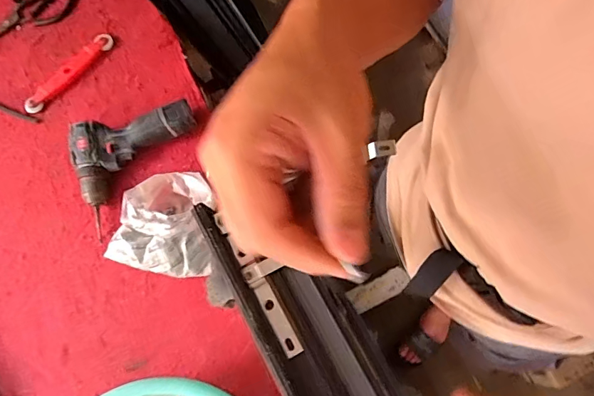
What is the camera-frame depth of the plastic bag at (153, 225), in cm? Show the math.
Opposite edges: (104, 253), (211, 253)
Real span across the line of sight: about 16.8 cm
Span in pixels = 211 - 104 = 107 px
Focal length: about 420 px
Distance = focal length * real span / span in pixels = 420 * 16.8 / 107 = 65.9 cm
